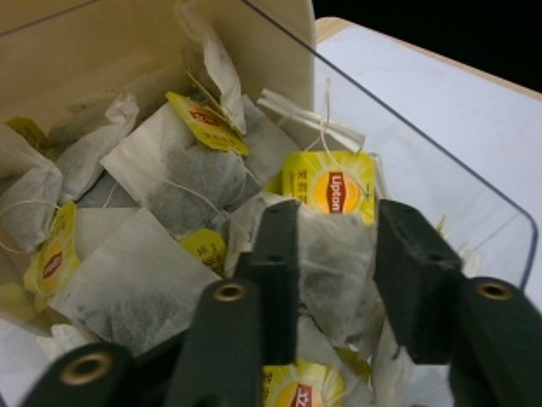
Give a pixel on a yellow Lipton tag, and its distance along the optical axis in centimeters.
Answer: (328,186), 11 centimeters
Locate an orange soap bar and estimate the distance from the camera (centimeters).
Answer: Not in frame
